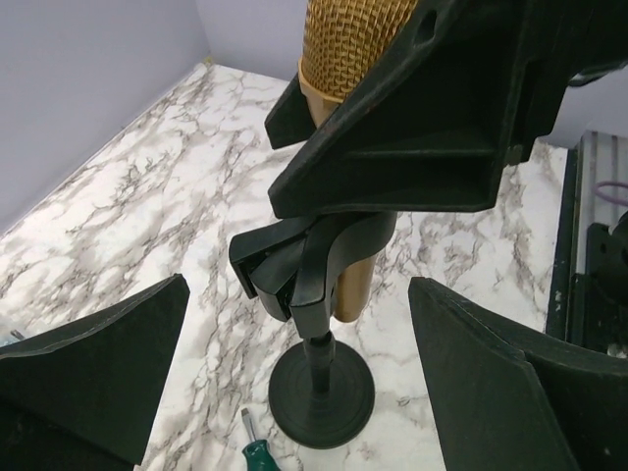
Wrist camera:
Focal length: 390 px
Q: how much further forward from the jaw tips to the black round-base stand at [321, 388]
Answer in a sentence.
A: Along the gripper's pointing direction, the black round-base stand lies ahead of the fingertips by 48 mm.
Q: What is the distance between the camera and the gold microphone? Answer in a sentence.
A: In camera coordinates, the gold microphone has a depth of 121 mm.
Q: Give the lateral move that would center the gripper on the gold microphone. Answer in a sentence.
A: The sideways correction needed to align the end effector with the gold microphone is 17 mm right.
Q: Can you see if the black round-base stand is left of the fingertips?
A: no
